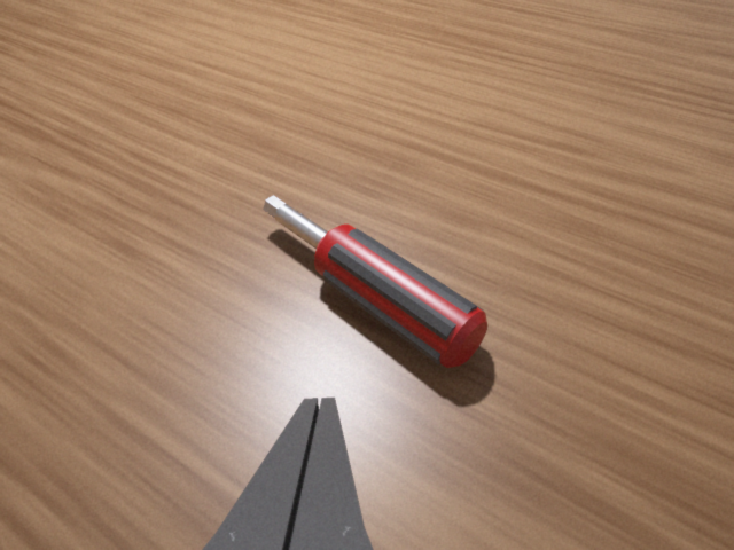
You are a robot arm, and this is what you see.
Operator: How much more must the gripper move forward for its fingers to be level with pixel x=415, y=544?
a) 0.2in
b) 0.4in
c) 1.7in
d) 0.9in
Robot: c
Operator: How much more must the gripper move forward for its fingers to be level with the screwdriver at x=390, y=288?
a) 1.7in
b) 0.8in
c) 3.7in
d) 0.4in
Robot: c
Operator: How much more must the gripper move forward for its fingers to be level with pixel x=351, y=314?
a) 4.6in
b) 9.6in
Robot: a
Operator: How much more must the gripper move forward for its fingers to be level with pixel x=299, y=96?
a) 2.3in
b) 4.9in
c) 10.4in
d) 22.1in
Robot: c
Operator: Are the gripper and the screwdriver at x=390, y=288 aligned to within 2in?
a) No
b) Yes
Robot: b
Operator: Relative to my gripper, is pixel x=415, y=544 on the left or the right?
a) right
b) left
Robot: a
